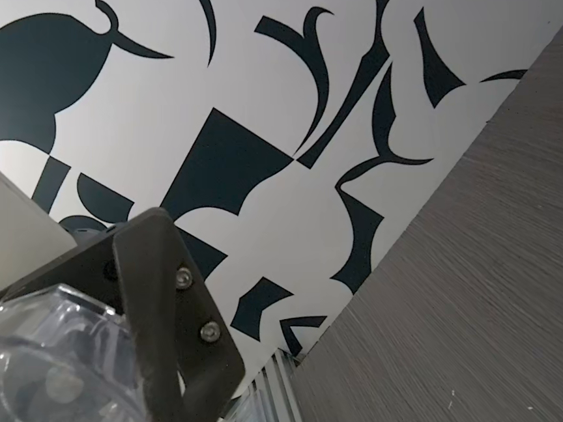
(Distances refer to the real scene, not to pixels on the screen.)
Question: Can you estimate how far the spot at pixel (381, 415) is from the spot at pixel (490, 258)?
Answer: 189 millimeters

Question: How far are the spot at pixel (260, 200) and the spot at pixel (459, 350) from each other?
Answer: 309 millimeters

Question: How far does the camera sit from the spot at pixel (459, 350)?
Answer: 476 millimeters

Question: What's the straight distance from the spot at pixel (37, 146) over to the spot at pixel (501, 146)?
Answer: 573 millimeters

Question: camera to the spot at pixel (37, 146) distance pls
Answer: 557 millimeters

Question: What depth does the camera see the spot at pixel (260, 200) at?
Answer: 661 millimeters

